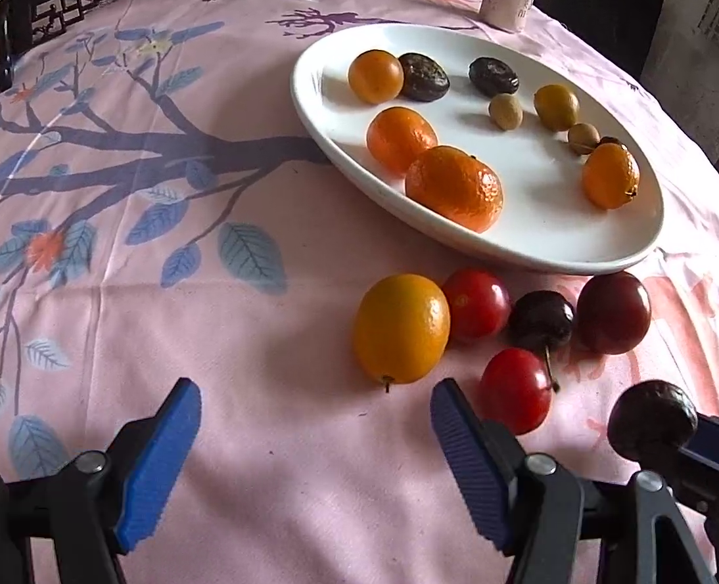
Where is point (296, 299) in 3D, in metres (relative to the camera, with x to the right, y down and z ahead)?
(-0.026, 0.003, 0.168)

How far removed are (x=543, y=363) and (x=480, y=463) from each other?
7.8 cm

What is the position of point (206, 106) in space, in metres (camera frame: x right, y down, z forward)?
(-0.099, -0.123, 0.234)

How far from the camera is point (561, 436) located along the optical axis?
0.496ft

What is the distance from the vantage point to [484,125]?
0.26m

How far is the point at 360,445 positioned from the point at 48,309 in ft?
0.49

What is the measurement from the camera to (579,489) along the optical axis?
68mm

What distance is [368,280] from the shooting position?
0.587ft

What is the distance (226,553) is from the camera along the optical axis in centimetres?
11.0

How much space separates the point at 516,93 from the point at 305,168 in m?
0.21

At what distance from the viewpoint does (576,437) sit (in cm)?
15.2

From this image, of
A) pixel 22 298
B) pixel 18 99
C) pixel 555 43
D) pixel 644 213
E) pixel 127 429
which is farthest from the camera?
pixel 555 43

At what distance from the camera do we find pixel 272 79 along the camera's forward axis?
0.26 m

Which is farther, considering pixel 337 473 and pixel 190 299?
pixel 190 299

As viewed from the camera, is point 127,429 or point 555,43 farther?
point 555,43

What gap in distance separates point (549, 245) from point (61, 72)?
0.42m

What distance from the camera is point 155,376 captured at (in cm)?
13.9

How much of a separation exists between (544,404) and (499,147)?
17.4 centimetres

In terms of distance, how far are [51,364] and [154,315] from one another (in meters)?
0.05

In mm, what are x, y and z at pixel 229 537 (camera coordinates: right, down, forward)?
(-41, 84, 113)

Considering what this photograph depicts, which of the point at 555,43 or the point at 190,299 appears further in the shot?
the point at 555,43

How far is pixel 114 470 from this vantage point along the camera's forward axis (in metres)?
0.07

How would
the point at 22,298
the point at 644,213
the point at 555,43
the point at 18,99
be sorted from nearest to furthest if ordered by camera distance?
the point at 22,298 < the point at 644,213 < the point at 18,99 < the point at 555,43
